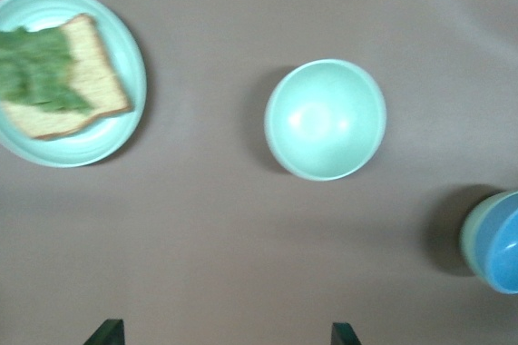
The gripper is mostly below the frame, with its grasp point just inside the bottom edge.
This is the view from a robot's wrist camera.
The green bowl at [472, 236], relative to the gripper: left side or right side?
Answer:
right
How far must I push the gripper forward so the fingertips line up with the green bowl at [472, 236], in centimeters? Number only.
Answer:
28.2
